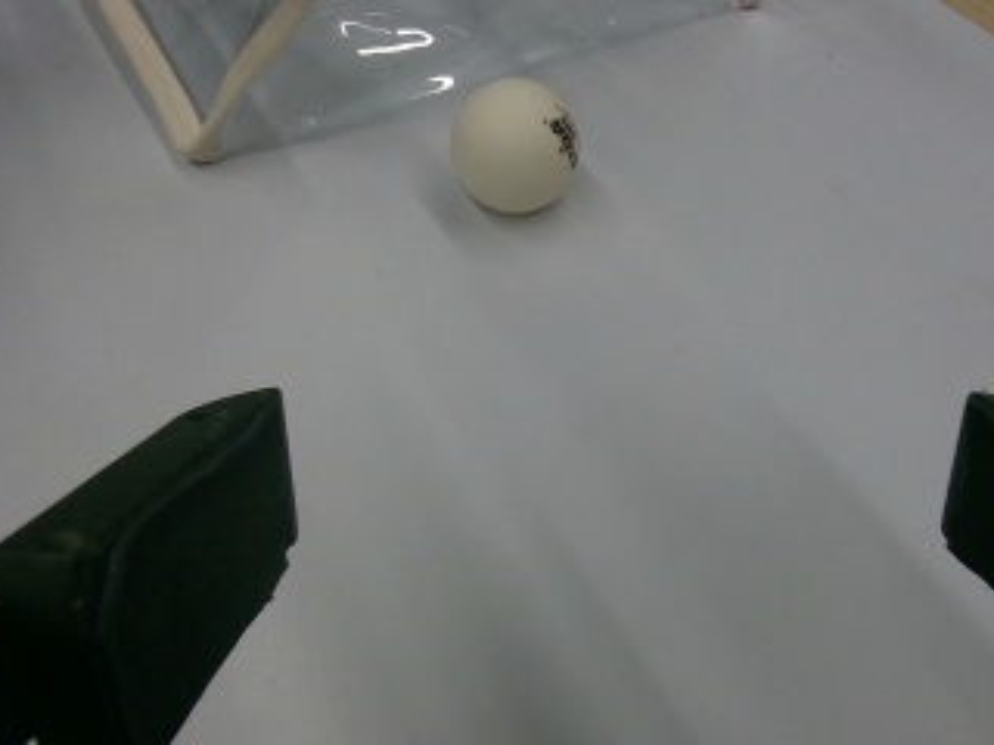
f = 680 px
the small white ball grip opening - 38 millimetres
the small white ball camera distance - 192 millimetres
